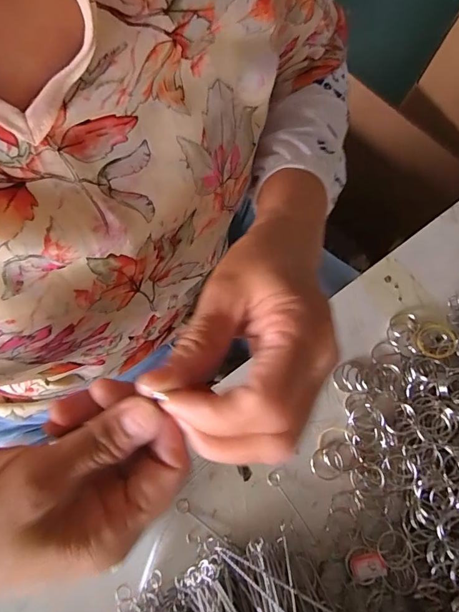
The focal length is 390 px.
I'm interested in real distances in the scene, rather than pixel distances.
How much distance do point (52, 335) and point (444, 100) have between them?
2.628ft

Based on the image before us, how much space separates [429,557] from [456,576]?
18mm

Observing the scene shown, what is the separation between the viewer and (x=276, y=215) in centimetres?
21.2

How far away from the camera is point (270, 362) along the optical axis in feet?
0.468

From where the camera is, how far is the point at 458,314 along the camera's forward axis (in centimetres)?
35.0

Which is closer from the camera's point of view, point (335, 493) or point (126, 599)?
point (126, 599)

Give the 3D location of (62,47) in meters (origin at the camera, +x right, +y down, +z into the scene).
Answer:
(-0.061, -0.094, 0.142)

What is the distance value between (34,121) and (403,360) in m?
0.315

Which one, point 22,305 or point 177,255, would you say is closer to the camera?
point 22,305

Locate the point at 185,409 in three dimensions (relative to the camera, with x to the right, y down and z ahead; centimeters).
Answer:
(-1.6, 3.9, 14.8)

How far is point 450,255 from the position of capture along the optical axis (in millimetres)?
366

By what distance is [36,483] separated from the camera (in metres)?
0.147

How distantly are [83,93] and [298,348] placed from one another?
4.98 inches

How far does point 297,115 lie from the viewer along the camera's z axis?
273mm

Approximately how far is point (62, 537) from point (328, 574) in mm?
232

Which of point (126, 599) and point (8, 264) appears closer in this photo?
point (8, 264)

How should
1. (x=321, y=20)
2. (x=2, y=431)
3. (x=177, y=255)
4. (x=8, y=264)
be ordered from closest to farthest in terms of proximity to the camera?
1. (x=8, y=264)
2. (x=177, y=255)
3. (x=321, y=20)
4. (x=2, y=431)

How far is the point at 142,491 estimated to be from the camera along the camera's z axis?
0.533 feet

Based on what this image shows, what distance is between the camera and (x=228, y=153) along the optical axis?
221mm

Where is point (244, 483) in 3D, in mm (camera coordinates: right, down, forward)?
(12, 141, 314)

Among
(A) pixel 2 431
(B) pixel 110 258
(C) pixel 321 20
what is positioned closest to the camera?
(B) pixel 110 258

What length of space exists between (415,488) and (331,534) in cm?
7.3

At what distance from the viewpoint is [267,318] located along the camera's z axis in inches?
6.24
